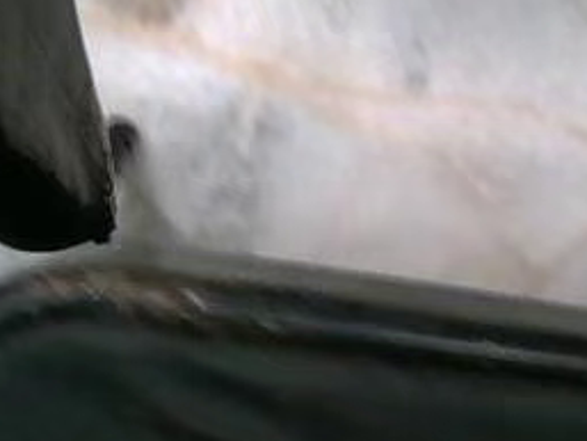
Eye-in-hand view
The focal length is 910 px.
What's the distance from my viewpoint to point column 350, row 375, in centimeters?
20.7 centimeters
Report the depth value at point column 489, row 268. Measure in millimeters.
620 millimeters
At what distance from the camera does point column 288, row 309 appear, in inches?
8.1 inches
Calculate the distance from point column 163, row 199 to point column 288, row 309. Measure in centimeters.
42.5 centimeters
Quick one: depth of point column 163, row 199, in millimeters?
621 millimeters
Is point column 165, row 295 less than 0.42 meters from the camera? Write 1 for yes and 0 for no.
1
